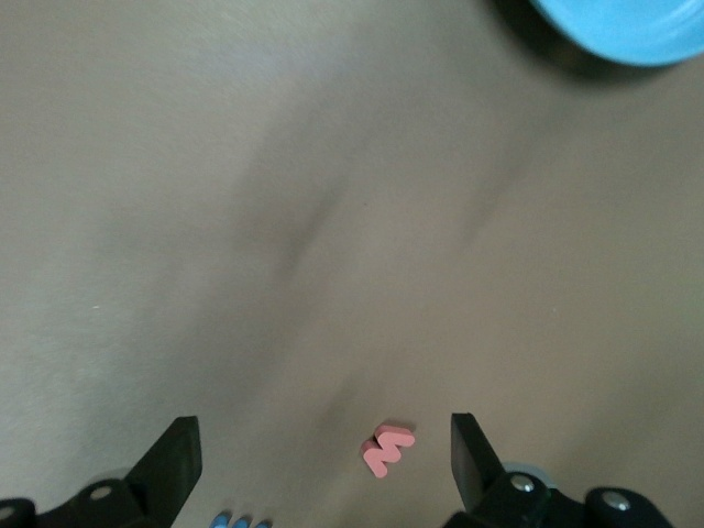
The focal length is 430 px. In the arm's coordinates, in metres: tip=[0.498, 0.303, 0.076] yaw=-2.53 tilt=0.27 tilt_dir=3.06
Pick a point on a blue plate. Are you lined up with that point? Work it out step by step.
Blue plate: pixel (629, 32)
Where the gripper would land: (303, 331)
Gap right in the image ≈ 0.183 m
Gap up in the image ≈ 0.158 m
Image right, in the arm's axes = (cos(yaw), sin(yaw)) = (cos(-2.53), sin(-2.53)) = (-0.819, -0.574)
Image up, in the arm's axes = (-sin(yaw), cos(yaw)) = (0.574, -0.819)
Move = gap right × image right + gap up × image up = 0.183 × (-0.819, -0.574) + 0.158 × (0.574, -0.819) = (-0.059, -0.234) m
New position = tip + move = (0.498, 0.303) + (-0.059, -0.234) = (0.439, 0.069) m
Length of the move = √((-0.059)² + (-0.234)²) = 0.241 m
Lined up (within 0.02 m)? 0.241 ≥ 0.02, so no
